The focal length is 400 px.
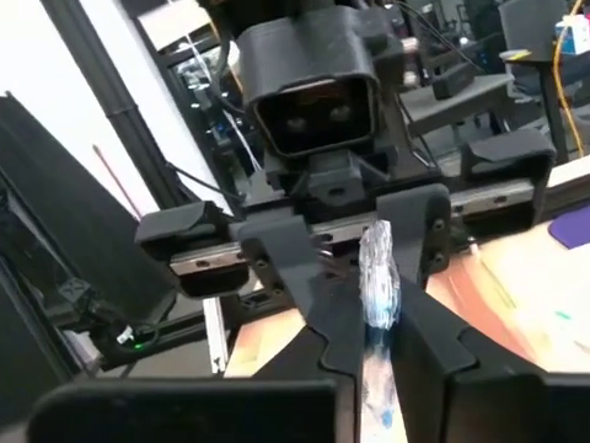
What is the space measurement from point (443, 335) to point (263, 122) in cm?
11.5

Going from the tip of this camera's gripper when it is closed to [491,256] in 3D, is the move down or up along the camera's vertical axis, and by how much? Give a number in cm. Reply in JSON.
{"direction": "down", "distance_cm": 3.3}

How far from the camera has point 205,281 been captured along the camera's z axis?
209 millimetres

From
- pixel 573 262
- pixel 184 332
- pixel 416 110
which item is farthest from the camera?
pixel 416 110

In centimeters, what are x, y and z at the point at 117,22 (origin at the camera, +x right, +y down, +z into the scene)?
(-137.9, -155.5, 330.1)

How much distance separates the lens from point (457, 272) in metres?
0.567

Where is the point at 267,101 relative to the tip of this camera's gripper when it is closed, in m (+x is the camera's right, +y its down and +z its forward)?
(-0.033, -0.063, 0.044)

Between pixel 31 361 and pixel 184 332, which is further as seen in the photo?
pixel 31 361

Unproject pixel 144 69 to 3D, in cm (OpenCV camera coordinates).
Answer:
(-120.6, -123.0, 339.6)

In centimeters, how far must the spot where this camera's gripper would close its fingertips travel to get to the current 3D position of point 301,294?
5.0

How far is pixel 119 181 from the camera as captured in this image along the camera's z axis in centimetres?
347.5

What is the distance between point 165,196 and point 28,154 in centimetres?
242.4

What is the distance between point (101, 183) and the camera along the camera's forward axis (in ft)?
10.610

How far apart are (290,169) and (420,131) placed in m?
0.924

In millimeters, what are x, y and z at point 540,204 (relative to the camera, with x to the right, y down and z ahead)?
(115, -8, 176)

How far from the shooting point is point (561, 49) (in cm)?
190.8

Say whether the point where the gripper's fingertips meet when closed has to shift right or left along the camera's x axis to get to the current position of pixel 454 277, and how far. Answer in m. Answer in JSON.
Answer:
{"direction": "right", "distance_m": 0.209}

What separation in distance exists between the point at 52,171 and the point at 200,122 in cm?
127.9

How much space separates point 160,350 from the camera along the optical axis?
75.0cm

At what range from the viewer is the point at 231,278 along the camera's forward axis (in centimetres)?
20.7

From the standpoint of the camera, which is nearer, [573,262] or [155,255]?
[155,255]

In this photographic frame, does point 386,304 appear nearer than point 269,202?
Yes

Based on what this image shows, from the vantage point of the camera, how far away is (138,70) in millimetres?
3372

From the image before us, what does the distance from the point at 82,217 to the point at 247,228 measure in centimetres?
287.5

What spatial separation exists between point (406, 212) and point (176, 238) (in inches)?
4.19

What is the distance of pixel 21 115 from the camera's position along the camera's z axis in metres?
2.783

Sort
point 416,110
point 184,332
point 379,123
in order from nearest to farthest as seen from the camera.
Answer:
point 379,123 < point 184,332 < point 416,110
